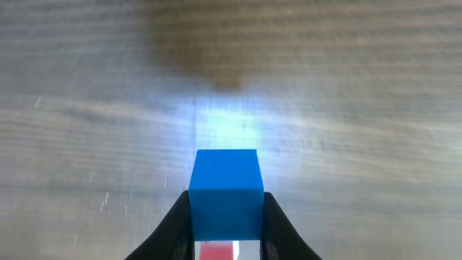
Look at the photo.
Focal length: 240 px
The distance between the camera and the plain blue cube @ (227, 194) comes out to 0.08 m.
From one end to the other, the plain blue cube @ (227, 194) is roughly 0.04 m.
